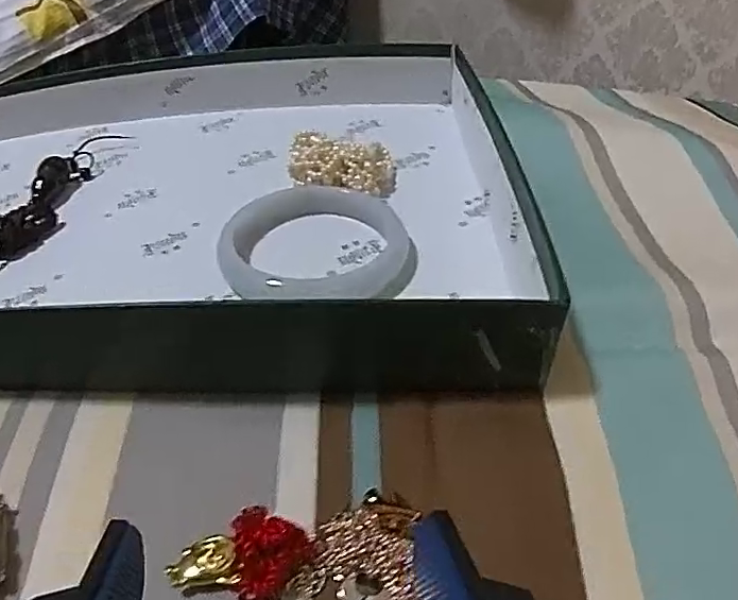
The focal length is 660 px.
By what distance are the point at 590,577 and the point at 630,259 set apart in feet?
0.46

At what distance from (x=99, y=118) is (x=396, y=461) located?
0.27 metres

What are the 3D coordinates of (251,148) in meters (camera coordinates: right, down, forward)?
(-0.056, -0.075, 0.307)

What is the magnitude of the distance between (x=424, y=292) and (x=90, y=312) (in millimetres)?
111

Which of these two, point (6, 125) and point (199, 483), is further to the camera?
point (6, 125)

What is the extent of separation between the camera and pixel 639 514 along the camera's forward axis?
157 millimetres

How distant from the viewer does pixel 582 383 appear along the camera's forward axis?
194 millimetres

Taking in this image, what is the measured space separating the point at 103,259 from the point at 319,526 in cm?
14.6

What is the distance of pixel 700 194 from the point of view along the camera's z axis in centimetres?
28.7

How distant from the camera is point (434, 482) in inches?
6.53

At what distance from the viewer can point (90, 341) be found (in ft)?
0.56

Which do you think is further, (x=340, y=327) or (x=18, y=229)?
(x=18, y=229)

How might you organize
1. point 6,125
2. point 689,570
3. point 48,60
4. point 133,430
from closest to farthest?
point 689,570, point 133,430, point 6,125, point 48,60

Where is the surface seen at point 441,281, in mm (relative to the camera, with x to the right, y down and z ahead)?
(25, -6, 227)

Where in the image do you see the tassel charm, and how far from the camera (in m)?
(296, 555), 0.141 m

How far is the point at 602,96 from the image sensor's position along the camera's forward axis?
0.43 meters

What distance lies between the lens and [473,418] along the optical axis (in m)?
0.18

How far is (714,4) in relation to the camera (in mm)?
609
